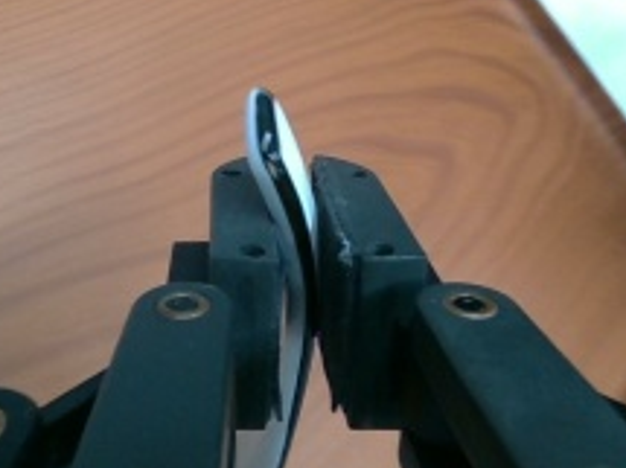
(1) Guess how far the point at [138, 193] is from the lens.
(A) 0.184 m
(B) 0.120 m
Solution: (A) 0.184 m
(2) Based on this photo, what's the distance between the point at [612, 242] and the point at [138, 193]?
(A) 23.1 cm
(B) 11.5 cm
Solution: (A) 23.1 cm
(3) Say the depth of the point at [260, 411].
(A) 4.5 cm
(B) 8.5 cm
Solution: (B) 8.5 cm
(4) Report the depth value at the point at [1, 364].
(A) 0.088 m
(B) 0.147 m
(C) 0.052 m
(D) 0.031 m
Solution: (B) 0.147 m
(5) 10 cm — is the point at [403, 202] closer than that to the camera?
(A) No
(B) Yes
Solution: (A) No
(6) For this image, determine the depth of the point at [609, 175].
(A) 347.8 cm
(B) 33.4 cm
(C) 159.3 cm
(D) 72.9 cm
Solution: (B) 33.4 cm
